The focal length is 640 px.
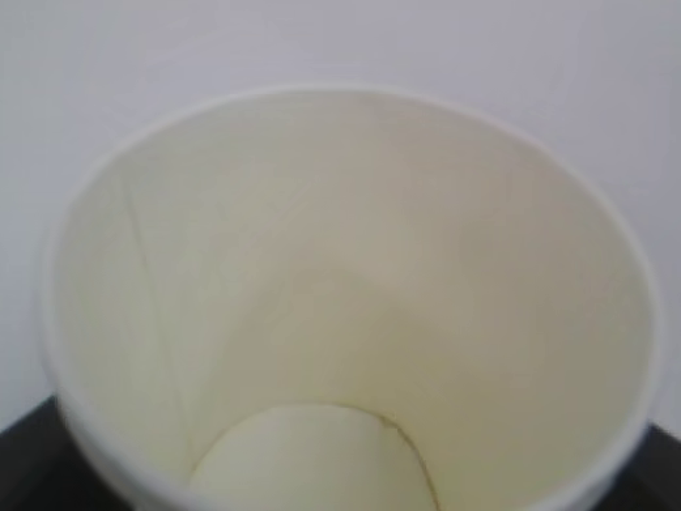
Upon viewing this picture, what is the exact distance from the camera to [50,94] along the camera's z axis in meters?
0.238

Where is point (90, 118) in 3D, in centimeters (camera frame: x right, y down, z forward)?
(-9.1, -5.0, 22.9)

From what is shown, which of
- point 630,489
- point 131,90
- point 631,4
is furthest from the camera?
point 631,4

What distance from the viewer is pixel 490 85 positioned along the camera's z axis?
275mm

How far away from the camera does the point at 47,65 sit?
0.253m

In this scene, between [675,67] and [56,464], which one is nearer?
[56,464]

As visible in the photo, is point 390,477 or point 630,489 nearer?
point 630,489

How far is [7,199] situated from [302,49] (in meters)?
0.146

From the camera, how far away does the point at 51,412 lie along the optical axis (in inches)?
3.67

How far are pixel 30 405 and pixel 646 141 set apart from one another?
0.751 feet

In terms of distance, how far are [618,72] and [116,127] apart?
22.0 cm

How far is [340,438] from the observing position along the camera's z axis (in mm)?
152

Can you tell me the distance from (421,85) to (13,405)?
0.195 metres

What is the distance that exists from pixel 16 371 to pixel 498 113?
19.5cm

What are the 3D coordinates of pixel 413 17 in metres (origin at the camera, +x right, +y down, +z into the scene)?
(0.037, -0.119, 0.318)

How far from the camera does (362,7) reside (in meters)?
0.324

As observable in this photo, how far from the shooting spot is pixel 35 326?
0.161m

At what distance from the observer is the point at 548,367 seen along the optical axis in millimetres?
104

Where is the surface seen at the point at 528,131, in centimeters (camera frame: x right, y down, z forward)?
(7.3, -4.8, 25.0)

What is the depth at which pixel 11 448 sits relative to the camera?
3.23 inches

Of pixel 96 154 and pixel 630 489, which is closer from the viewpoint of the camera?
pixel 630 489

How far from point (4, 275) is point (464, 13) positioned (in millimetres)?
255

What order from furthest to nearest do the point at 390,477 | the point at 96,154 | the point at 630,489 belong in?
the point at 96,154 > the point at 390,477 > the point at 630,489
